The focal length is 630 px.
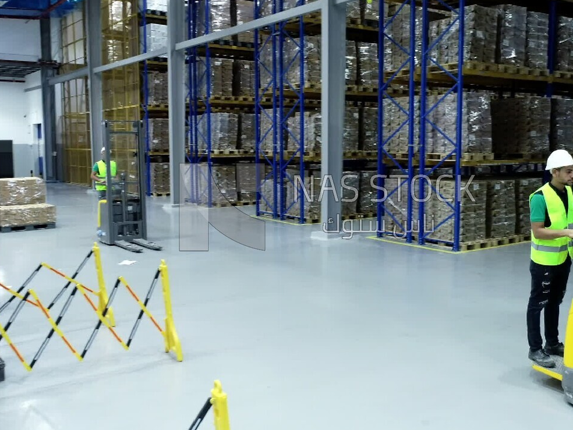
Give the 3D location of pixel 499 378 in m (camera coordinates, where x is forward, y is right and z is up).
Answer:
(4.68, 1.60, -1.23)

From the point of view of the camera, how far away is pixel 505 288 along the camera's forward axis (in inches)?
292

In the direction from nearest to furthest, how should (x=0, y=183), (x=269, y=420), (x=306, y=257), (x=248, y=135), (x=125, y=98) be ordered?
(x=269, y=420), (x=306, y=257), (x=0, y=183), (x=248, y=135), (x=125, y=98)

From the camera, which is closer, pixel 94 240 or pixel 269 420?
pixel 269 420

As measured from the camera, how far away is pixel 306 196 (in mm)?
13045

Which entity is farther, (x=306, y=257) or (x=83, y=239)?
(x=83, y=239)

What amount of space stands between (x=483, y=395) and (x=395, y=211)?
6.61 meters

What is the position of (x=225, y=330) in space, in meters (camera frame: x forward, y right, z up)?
(6.06, -0.57, -1.09)

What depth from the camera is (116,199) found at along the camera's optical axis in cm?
1108

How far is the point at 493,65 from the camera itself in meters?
9.65

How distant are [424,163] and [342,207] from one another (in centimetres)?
291

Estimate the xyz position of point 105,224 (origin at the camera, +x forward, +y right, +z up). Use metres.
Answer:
(11.27, -3.14, -0.16)

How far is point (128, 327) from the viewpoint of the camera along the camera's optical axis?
20.5ft

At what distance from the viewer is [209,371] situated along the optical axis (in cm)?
499

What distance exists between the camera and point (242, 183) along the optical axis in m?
16.8

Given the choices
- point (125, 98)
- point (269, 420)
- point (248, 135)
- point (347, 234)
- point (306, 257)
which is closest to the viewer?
point (269, 420)

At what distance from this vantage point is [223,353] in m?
5.40

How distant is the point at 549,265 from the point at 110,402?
3230 millimetres

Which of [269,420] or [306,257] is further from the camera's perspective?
[306,257]

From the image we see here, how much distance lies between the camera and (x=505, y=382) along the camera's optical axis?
4.60 m

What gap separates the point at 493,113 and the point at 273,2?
5575 mm

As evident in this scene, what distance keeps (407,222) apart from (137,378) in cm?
646

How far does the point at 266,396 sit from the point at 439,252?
5859 mm
